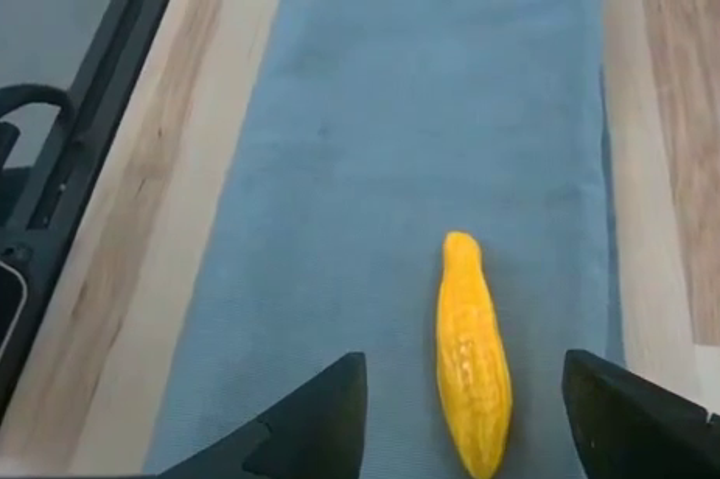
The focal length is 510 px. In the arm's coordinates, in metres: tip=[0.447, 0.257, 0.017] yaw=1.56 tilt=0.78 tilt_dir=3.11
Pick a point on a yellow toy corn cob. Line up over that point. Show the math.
Yellow toy corn cob: at (475, 378)
Spot straight below the gripper: (462, 381)
Offset right in the picture ≈ 0.003 m
Offset up in the picture ≈ 0.000 m
Picture right, in the arm's axes = (cos(yaw), sin(yaw)) = (cos(1.56), sin(1.56)) = (0.011, 1.000)
Picture up, in the arm's axes = (-sin(yaw), cos(yaw)) = (-1.000, 0.011)
Move = offset right × picture right + offset up × picture up = 0.003 × (0.011, 1.000) + 0.000 × (-1.000, 0.011) = (0.000, 0.003) m
Goal = tip + move = (0.447, 0.257) + (0.000, 0.003) = (0.447, 0.260) m
Distance to move = √(0.000² + 0.003²) = 0.003 m
Lined up to begin with (within 0.02 m)? 0.003 < 0.02, so yes
